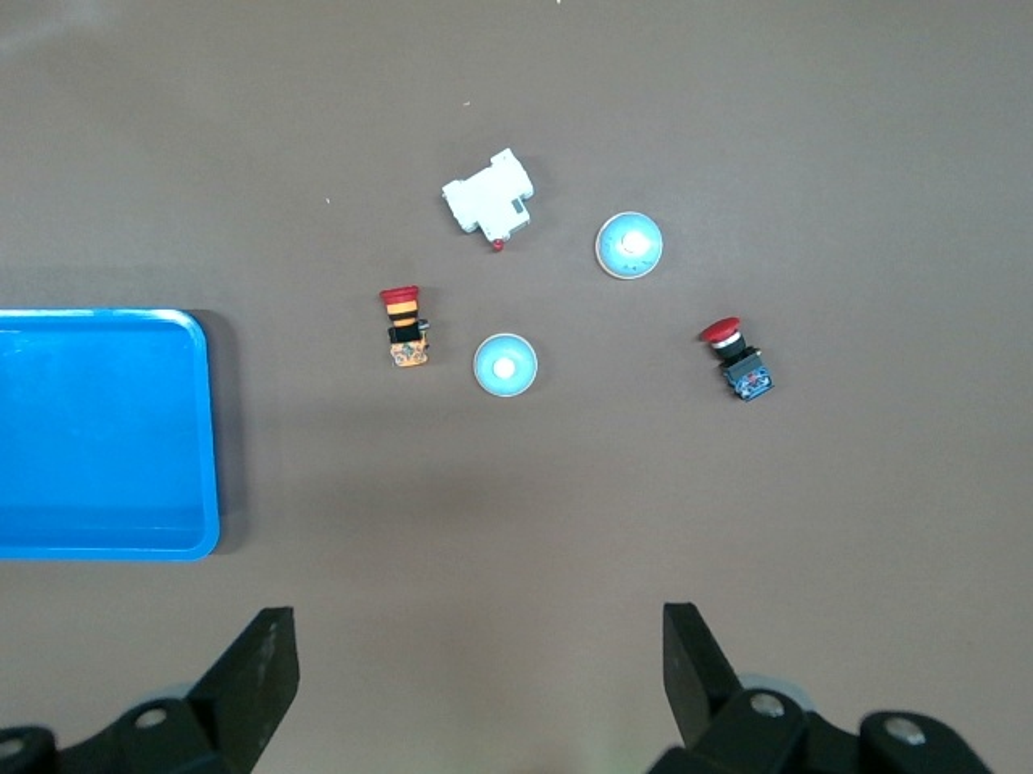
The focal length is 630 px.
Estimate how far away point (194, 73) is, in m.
0.612
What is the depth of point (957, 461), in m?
0.631
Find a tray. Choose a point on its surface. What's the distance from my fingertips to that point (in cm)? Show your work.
Where the fingertips would meet: at (478, 616), depth ≈ 16.4 cm
Tray: at (105, 395), depth ≈ 65.7 cm
Ahead = object depth − fingertip depth = 65.7 − 16.4 = 49.3 cm
Right of the fingertips ≈ -42.9 cm
Down from the fingertips ≈ -5.3 cm
Distance = √(ahead² + right² + down²) = √(49.3² + (-42.9)² + (-5.3)²) = 65.6 cm
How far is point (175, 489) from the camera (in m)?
0.669
